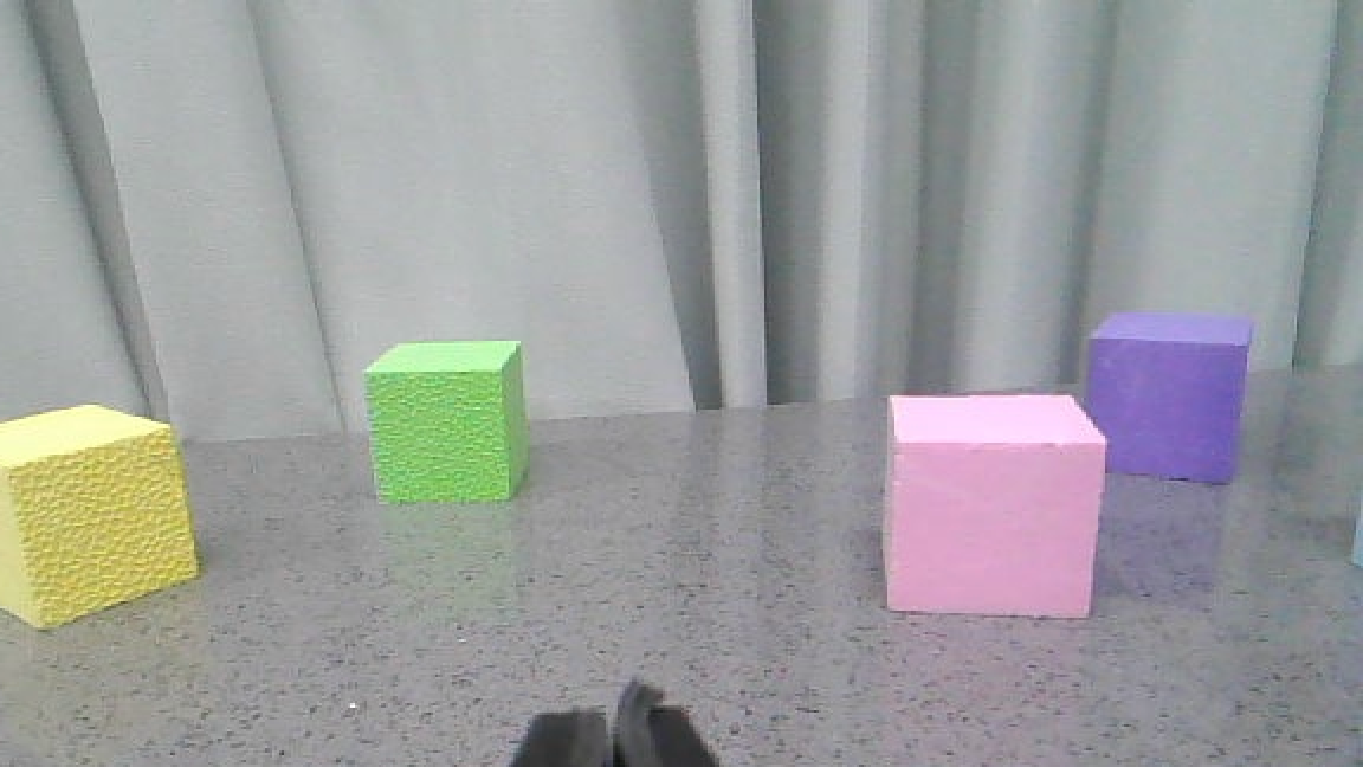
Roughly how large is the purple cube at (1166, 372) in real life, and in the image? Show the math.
Real size ≈ 7.2 cm
Edges: (1156, 474), (1173, 314)
Size in pixels = √((1173 − 1156)² + (474 − 314)²) = 161 px
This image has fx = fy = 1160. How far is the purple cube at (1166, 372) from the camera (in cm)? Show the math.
Depth = focal length × real size ÷ size in pixels = 1160 × 7.2 ÷ 161 = 51.9 cm
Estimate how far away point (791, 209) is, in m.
0.650
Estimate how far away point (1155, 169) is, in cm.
65.6
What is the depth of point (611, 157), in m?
0.607
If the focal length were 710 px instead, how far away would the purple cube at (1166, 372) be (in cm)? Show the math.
Depth = focal length × real size ÷ size in pixels = 710 × 7.2 ÷ 161 = 31.8 cm
